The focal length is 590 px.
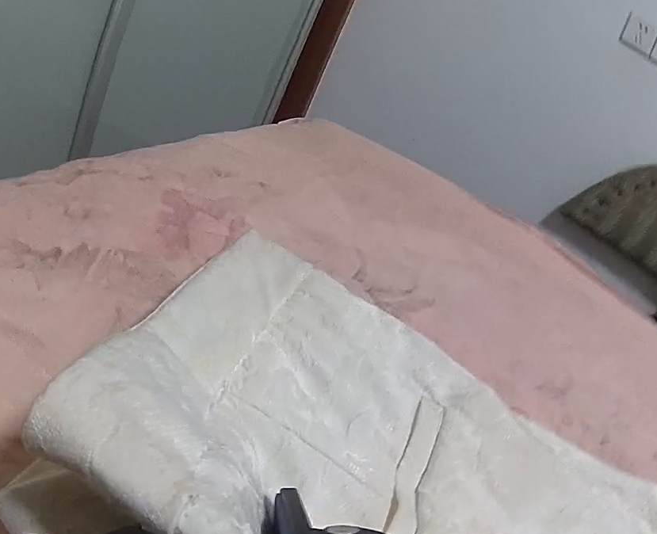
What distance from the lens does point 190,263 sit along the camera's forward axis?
11.11 inches

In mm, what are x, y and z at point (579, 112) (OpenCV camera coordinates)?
(707, -453, 1529)

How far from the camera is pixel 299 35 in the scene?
5.263 feet

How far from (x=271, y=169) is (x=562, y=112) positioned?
1328 mm

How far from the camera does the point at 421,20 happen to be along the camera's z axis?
1.614 metres

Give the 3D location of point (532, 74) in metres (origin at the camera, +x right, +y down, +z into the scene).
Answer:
(0.582, -0.554, 1.552)

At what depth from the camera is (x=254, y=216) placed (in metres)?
0.379

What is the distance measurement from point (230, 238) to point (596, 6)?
1.575 metres

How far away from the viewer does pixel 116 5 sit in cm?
80.0

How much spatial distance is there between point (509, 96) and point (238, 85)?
74.6 cm

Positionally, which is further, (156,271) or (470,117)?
(470,117)

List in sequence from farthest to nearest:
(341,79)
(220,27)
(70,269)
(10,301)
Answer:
1. (341,79)
2. (220,27)
3. (70,269)
4. (10,301)

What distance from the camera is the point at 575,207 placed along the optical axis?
154.0 centimetres

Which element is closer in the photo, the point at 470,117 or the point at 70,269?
the point at 70,269

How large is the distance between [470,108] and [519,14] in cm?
32.4

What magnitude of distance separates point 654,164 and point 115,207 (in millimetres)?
1598

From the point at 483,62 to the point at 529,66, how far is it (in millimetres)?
134

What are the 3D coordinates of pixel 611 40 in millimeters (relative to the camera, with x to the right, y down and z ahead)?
(804, -662, 1455)

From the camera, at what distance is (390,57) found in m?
1.667

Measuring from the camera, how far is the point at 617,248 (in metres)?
1.530

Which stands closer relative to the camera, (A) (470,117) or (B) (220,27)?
(B) (220,27)

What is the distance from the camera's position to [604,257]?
5.175 ft

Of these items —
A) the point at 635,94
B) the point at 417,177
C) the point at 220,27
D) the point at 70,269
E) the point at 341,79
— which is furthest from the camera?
the point at 341,79
